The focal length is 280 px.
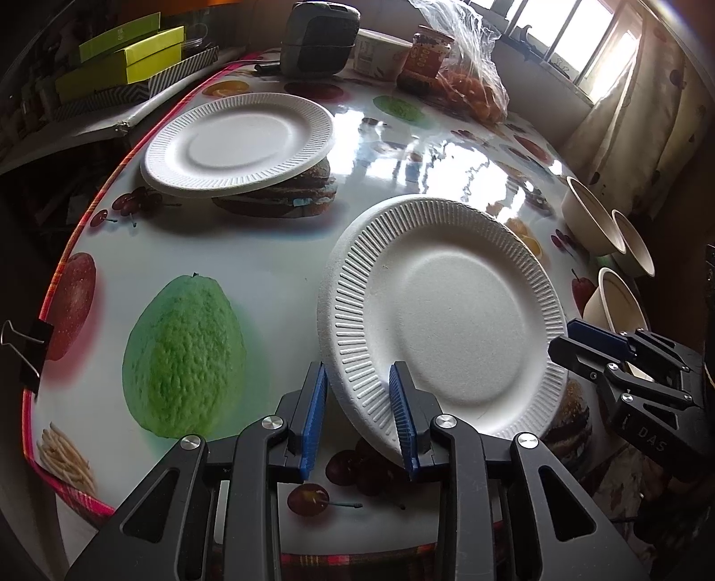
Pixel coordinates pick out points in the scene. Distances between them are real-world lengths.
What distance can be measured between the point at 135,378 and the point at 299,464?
0.108m

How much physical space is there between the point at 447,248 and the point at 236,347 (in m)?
0.144

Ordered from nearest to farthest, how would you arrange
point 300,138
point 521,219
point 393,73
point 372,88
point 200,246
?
point 200,246 < point 300,138 < point 521,219 < point 372,88 < point 393,73

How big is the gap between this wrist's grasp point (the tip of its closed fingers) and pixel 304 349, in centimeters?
2.8

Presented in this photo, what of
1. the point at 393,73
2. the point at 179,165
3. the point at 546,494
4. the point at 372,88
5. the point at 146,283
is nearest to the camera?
the point at 546,494

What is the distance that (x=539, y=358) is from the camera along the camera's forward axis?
6.14 inches

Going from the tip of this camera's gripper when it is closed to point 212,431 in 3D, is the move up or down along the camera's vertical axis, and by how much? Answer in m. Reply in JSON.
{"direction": "down", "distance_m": 0.028}

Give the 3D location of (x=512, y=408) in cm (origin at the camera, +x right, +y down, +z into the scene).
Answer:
(9.7, 6.7, 14.0)

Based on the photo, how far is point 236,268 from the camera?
148mm

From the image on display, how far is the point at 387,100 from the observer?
32.0cm

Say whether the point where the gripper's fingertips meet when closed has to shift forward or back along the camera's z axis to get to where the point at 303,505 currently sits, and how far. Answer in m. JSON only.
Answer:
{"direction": "back", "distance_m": 0.031}

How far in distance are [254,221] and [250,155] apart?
2.80 inches

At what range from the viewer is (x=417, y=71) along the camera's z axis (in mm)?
335

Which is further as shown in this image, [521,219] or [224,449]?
[521,219]

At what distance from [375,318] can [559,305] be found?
14.3 cm

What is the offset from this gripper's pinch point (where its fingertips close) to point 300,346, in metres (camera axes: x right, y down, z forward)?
(-0.028, -0.011, 0.007)

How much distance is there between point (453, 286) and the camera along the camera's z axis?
0.168 m

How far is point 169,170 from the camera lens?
6.31 inches

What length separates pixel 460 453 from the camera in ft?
0.206

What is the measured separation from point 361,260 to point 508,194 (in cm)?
23.7

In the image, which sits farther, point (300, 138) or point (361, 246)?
point (300, 138)

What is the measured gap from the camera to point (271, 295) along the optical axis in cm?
14.6

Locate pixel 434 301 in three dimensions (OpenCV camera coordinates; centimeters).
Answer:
(4.7, 0.1, 16.0)

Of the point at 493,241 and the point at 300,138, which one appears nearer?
the point at 493,241

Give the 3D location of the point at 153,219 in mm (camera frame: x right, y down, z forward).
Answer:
(-141, -56, 148)

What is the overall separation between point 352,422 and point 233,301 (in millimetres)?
88

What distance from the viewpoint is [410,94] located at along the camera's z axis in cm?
36.8
